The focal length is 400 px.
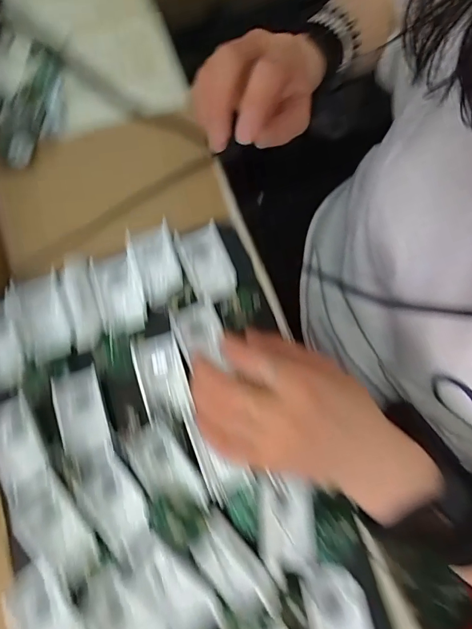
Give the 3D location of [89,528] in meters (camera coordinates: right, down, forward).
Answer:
(-0.101, 0.143, 0.288)

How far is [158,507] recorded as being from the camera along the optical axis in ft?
0.946

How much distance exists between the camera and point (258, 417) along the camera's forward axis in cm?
23.7

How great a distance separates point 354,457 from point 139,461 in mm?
148

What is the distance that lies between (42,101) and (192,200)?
0.568 ft

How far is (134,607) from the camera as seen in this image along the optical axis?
0.965 feet

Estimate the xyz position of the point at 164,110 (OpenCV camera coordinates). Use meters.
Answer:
(-0.074, -0.212, 0.381)

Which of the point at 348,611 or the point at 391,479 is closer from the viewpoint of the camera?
the point at 391,479

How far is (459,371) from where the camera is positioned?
0.839ft

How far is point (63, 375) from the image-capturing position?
1.024ft

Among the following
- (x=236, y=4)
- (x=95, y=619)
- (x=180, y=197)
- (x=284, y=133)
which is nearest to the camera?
(x=284, y=133)

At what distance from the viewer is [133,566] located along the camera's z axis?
0.955 feet

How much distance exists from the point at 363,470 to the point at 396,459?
0.068 feet

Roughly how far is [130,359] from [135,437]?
0.186 feet

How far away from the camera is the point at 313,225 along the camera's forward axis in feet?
1.504

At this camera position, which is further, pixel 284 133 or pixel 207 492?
pixel 207 492

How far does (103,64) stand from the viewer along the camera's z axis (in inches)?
14.09

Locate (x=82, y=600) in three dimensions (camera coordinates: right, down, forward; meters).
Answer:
(-0.103, 0.186, 0.286)

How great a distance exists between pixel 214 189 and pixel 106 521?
27.9cm

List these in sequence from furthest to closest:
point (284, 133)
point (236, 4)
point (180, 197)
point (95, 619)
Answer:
point (236, 4)
point (180, 197)
point (95, 619)
point (284, 133)

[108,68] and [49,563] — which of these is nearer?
[49,563]

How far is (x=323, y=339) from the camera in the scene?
421mm

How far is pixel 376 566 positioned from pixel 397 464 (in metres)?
0.118
